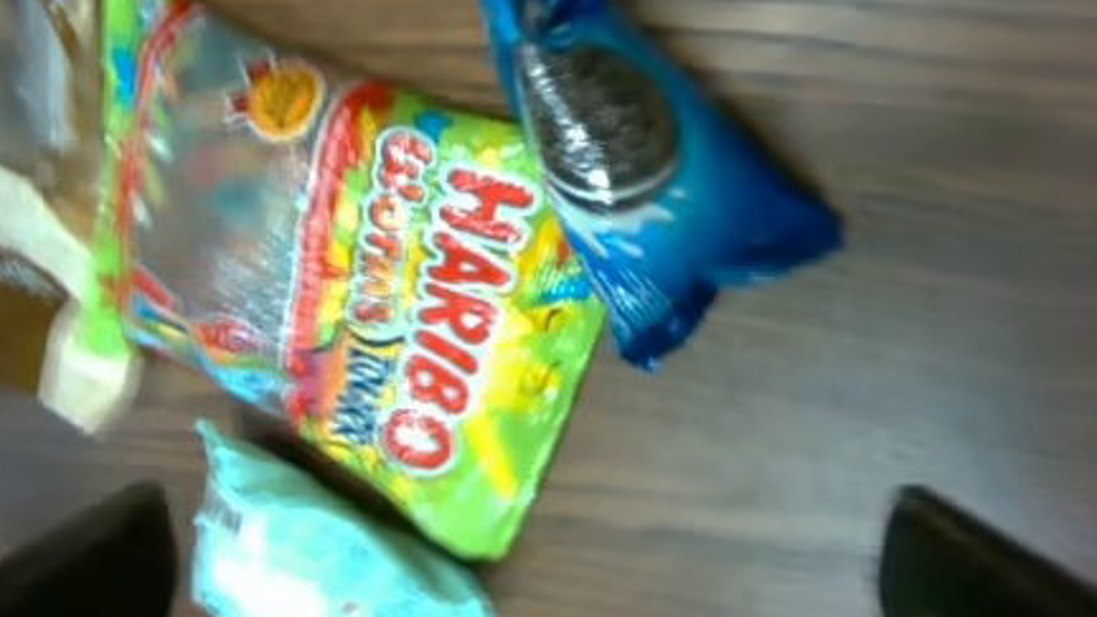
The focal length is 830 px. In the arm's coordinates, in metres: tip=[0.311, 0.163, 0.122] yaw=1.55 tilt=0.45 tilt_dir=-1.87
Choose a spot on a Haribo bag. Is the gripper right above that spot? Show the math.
Haribo bag: at (354, 321)
Spot straight below the gripper: (719, 257)
Gap right in the image ≈ -0.108 m
Gap up in the image ≈ -0.040 m
Image right, in the arm's axes = (cos(yaw), sin(yaw)) = (cos(1.55), sin(1.55)) = (0.021, 1.000)
Image up, in the arm's axes = (-sin(yaw), cos(yaw)) = (-1.000, 0.021)
Move = gap right × image right + gap up × image up = -0.108 × (0.021, 1.000) + (-0.040) × (-1.000, 0.021) = (0.038, -0.109) m
Target = tip + move = (0.311, 0.163) + (0.038, -0.109) = (0.349, 0.054) m
Length of the move = √(0.038² + (-0.109)²) = 0.115 m
Lined up (within 0.02 m)? 0.115 ≥ 0.02, so no
